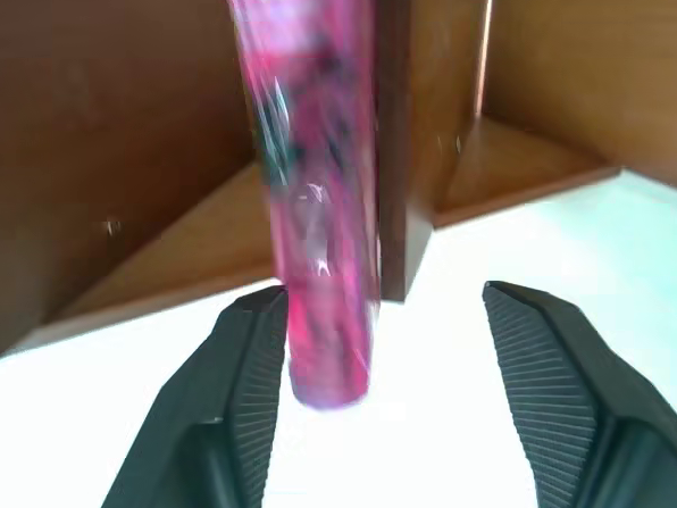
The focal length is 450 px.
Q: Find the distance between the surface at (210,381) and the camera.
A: 2.7 inches
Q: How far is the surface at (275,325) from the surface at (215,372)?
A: 0.9 inches
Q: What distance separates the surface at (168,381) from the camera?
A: 2.8 inches
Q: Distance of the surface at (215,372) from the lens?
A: 2.7 inches
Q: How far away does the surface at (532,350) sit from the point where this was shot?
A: 3.2 inches
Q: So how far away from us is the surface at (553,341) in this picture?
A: 2.9 inches
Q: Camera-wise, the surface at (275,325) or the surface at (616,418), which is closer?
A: The surface at (616,418)
